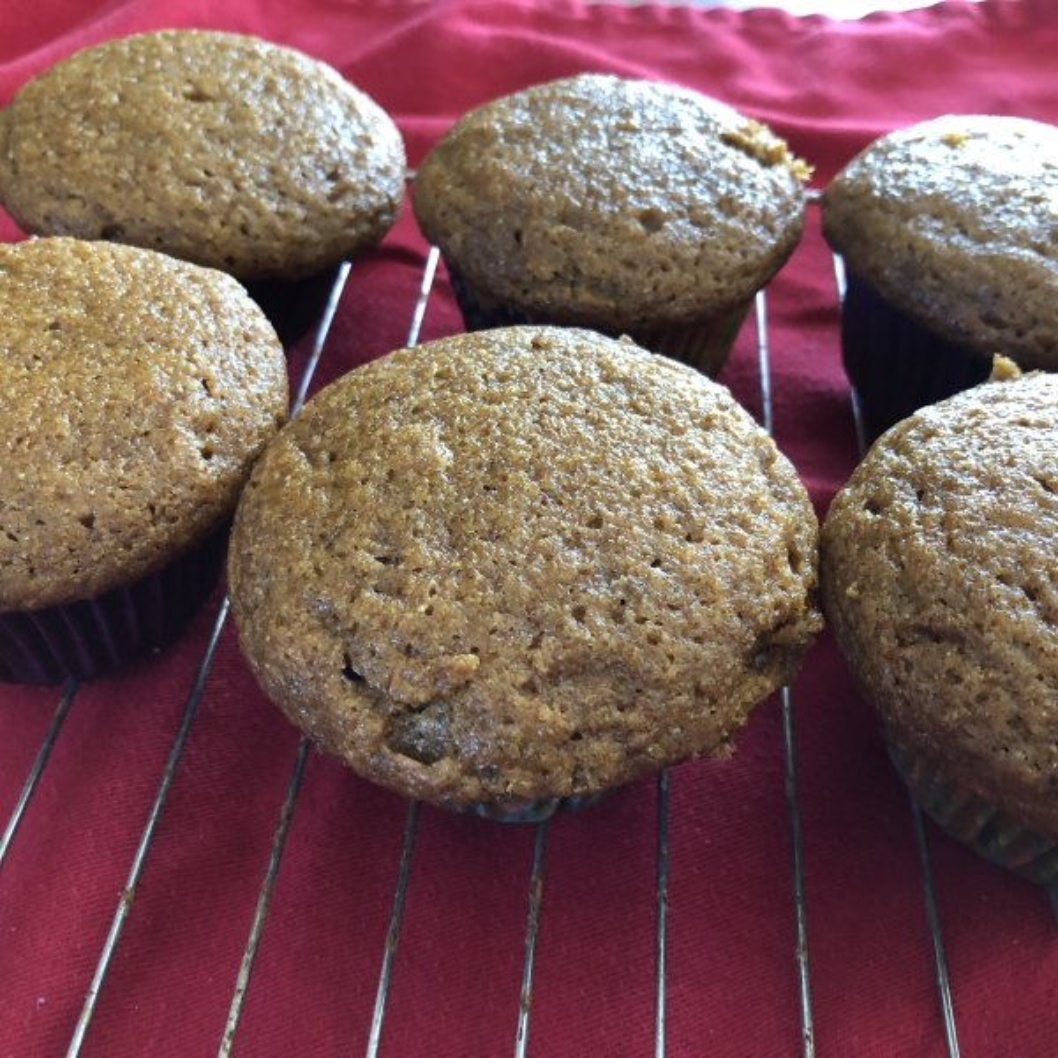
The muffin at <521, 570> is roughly 3.2 in across.
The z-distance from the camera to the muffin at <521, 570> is 8.5 in.
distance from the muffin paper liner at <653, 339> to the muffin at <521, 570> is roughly 3.1 in
